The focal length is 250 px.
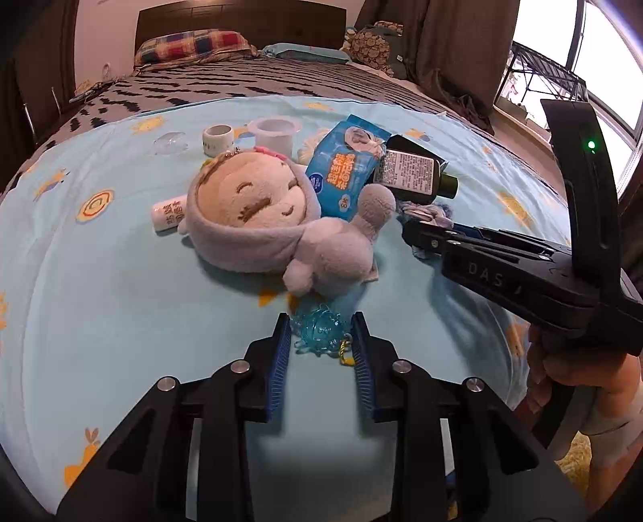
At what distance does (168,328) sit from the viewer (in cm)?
10.5

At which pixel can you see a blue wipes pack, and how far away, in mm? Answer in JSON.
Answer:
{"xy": [346, 173], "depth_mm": 163}

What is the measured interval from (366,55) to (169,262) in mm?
1831

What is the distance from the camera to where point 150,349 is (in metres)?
0.096

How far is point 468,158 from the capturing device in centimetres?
34.9

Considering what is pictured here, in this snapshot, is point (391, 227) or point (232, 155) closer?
point (232, 155)

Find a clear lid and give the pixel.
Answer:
[171,141]

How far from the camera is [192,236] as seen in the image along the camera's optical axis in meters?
0.115

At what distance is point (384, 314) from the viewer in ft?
0.435

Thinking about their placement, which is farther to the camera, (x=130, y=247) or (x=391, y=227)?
(x=391, y=227)

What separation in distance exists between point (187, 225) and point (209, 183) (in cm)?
2.5

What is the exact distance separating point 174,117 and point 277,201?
13.34 inches

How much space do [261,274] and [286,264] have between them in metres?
0.022

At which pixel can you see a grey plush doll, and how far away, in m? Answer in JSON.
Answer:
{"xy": [257, 213], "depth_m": 0.113}

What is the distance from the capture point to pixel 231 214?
109 millimetres

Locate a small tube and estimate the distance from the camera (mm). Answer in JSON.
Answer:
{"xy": [169, 211], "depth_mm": 139}

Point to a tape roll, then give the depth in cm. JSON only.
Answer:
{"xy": [218, 141], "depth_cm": 20.9}

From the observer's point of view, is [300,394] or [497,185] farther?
[497,185]

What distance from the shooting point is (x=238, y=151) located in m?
0.123

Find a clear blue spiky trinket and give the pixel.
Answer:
(320, 333)

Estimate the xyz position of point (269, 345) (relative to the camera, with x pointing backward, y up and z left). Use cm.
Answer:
(-9.2, -3.4, 2.0)

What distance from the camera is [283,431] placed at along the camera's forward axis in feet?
0.286

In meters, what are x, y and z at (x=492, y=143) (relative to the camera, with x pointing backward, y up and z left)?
(-0.594, 0.372, -0.547)
